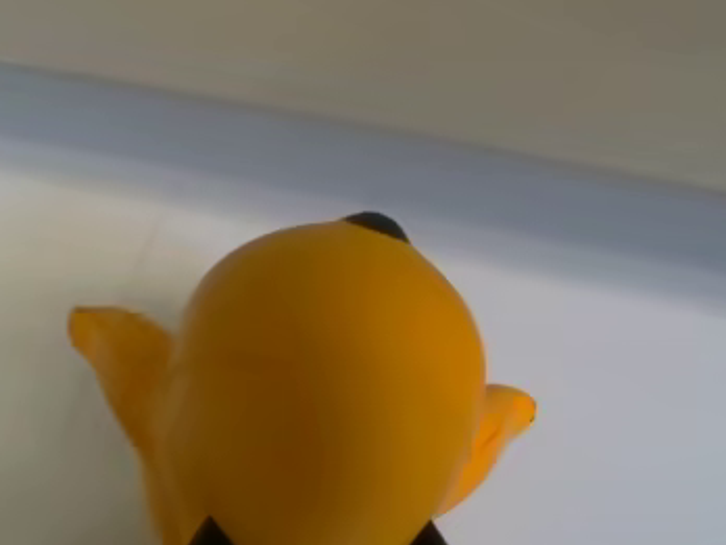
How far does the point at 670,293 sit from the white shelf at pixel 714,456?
0.061 m

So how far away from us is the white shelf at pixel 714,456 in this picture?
0.212 m

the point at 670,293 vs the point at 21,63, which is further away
the point at 21,63

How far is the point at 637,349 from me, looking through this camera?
0.233 m

